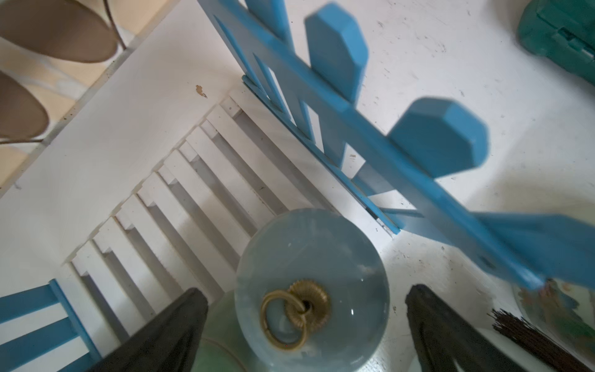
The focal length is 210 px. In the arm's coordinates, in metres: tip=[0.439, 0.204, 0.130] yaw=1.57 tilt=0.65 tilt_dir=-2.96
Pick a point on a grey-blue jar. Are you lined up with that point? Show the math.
Grey-blue jar: at (315, 245)
Going straight down, the gripper lands at: (303, 300)
Gap right in the picture ≈ 0.005 m
Gap up in the picture ≈ 0.023 m
Picture right, in the arm's axes = (cos(yaw), sin(yaw)) = (cos(1.57), sin(1.57)) = (0.001, 1.000)
Picture up, in the arm's axes = (-sin(yaw), cos(yaw)) = (-1.000, 0.001)
Move = gap right × picture right + gap up × picture up = 0.005 × (0.001, 1.000) + 0.023 × (-1.000, 0.001) = (-0.023, 0.005) m
Goal = tip + move = (0.439, 0.204) + (-0.023, 0.005) = (0.416, 0.209) m
Length of the move = √((-0.023)² + 0.005²) = 0.024 m
Lined up (within 0.02 m)? 0.024 ≥ 0.02, so no
